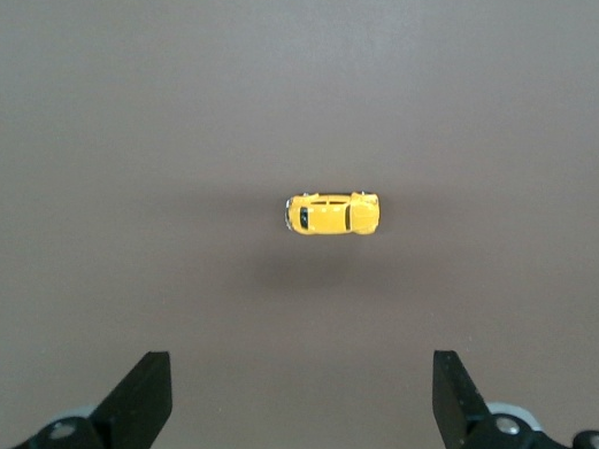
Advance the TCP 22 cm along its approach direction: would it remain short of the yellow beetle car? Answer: Yep
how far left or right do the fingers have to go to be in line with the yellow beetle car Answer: 1.5 cm right
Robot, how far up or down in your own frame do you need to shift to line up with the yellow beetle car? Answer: 0.7 cm up
